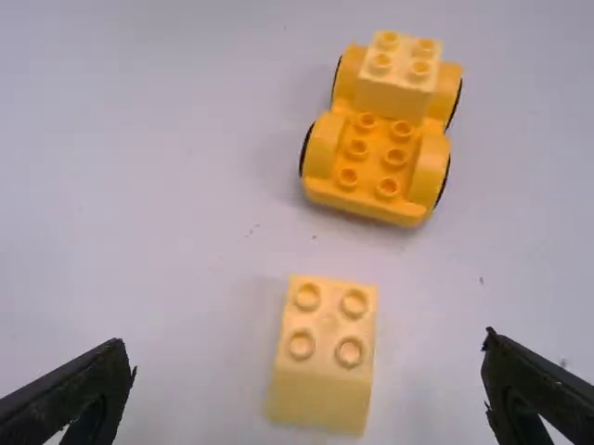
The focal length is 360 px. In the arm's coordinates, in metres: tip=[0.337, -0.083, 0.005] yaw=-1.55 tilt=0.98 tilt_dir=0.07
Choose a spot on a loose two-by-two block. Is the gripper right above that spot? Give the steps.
Loose two-by-two block: pixel (325, 356)
Going straight down, the gripper lands at: (312, 371)
Offset right in the image ~ 0.004 m
Offset up in the image ~ 0.005 m
Image right, in the arm's axes = (cos(yaw), sin(yaw)) = (cos(-1.55), sin(-1.55)) = (0.021, -1.000)
Image up, in the arm's axes = (-sin(yaw), cos(yaw)) = (1.000, 0.021)
Move = offset right * image right + offset up * image up = 0.004 * (0.021, -1.000) + 0.005 * (1.000, 0.021) = (0.005, -0.004) m
New position = tip + move = (0.337, -0.083) + (0.005, -0.004) = (0.342, -0.087) m
Length of the move = sqrt(0.005**2 + (-0.004)**2) = 0.006 m
Lined up (within 0.02 m)? 0.006 < 0.02, so yes
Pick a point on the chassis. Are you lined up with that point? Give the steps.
Chassis: pixel (376, 158)
Going straight down, the gripper lands at: (312, 371)
Offset right in the image ~ 0.029 m
Offset up in the image ~ 0.085 m
Image right, in the arm's axes = (cos(yaw), sin(yaw)) = (cos(-1.55), sin(-1.55)) = (0.021, -1.000)
Image up, in the arm's axes = (-sin(yaw), cos(yaw)) = (1.000, 0.021)
Move = offset right * image right + offset up * image up = 0.029 * (0.021, -1.000) + 0.085 * (1.000, 0.021) = (0.086, -0.027) m
New position = tip + move = (0.337, -0.083) + (0.086, -0.027) = (0.423, -0.110) m
Length of the move = sqrt(0.086**2 + (-0.027)**2) = 0.090 m
Lined up (within 0.02 m)? 0.090 >= 0.02, so no
